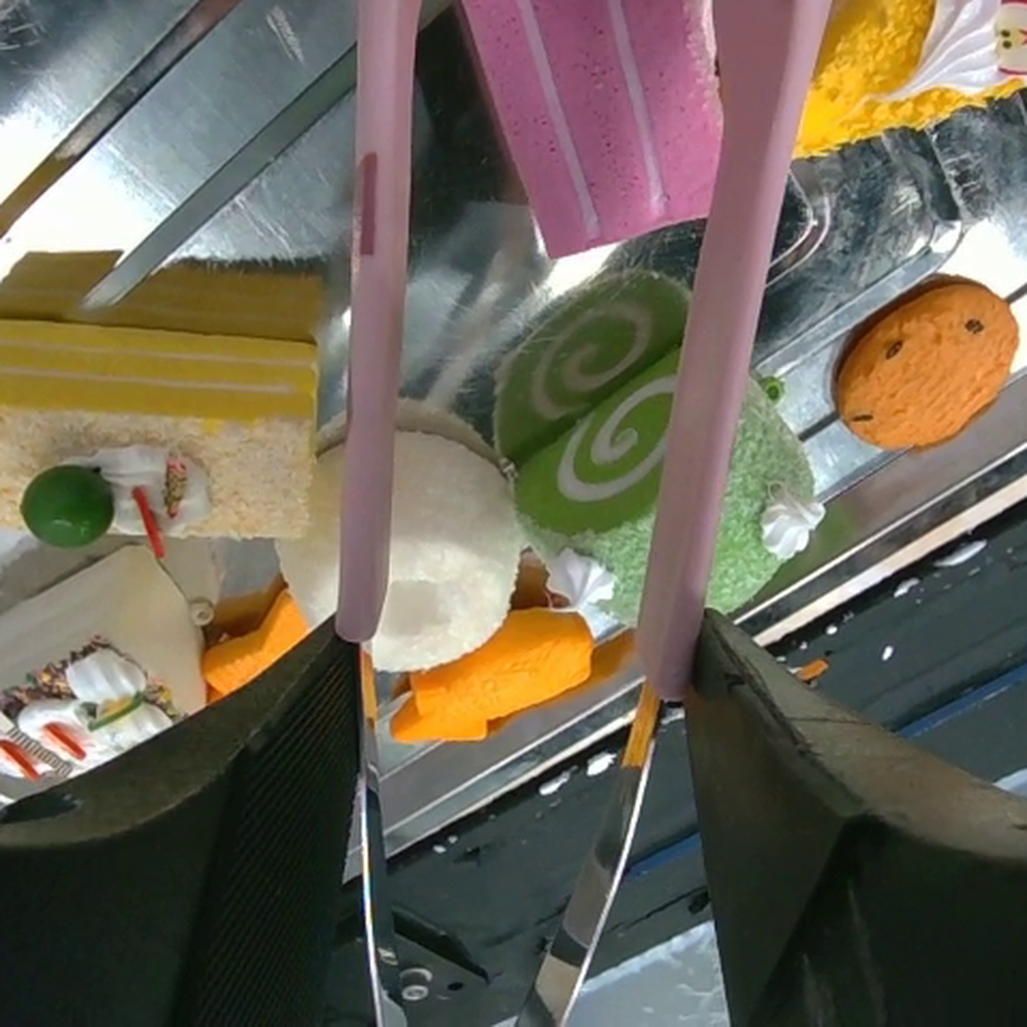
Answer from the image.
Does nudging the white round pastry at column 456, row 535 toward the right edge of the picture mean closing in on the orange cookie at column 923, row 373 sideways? yes
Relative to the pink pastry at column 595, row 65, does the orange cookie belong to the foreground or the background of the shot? the background
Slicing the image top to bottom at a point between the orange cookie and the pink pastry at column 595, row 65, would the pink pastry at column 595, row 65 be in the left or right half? left
